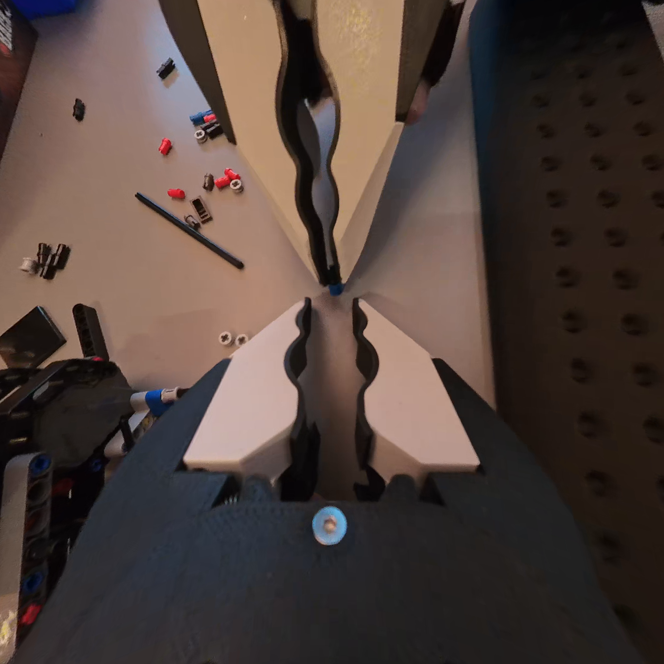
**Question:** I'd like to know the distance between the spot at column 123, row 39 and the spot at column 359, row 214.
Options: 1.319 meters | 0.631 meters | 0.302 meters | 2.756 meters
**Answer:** 0.302 meters

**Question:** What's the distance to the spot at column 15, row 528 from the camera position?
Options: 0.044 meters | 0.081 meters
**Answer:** 0.081 meters

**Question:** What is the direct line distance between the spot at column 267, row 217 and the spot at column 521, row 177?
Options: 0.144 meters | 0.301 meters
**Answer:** 0.144 meters

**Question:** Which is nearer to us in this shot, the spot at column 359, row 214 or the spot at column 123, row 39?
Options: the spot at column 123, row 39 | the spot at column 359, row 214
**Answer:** the spot at column 359, row 214

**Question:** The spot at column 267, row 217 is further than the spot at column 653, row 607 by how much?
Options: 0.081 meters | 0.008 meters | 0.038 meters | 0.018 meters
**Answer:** 0.081 meters

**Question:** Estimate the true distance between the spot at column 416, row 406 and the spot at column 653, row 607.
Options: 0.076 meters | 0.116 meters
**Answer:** 0.116 meters

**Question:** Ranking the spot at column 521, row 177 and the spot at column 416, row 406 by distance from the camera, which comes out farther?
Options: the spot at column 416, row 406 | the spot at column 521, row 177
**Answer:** the spot at column 521, row 177

